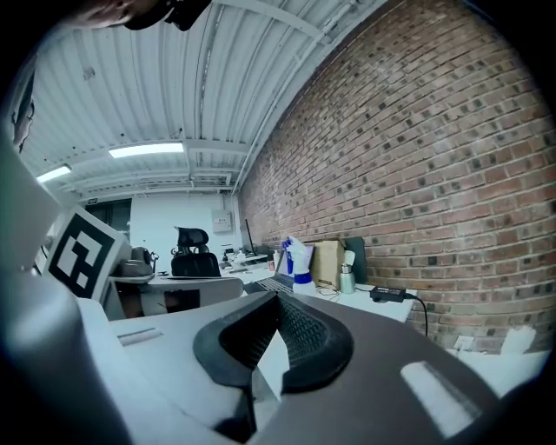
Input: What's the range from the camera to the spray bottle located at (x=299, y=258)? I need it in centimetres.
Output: 23 cm from the camera.
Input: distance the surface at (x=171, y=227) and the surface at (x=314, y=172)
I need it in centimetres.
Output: Straight line: 315 cm.
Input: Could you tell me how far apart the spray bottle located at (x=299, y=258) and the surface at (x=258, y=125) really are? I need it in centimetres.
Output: Estimated: 214 cm.
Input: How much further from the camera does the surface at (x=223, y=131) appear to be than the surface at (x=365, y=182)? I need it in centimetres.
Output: By about 105 cm.
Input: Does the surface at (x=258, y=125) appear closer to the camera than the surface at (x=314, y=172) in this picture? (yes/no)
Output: no
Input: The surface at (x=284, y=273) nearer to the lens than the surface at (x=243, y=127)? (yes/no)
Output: yes
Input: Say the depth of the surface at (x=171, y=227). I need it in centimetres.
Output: The surface at (x=171, y=227) sits about 251 cm away.
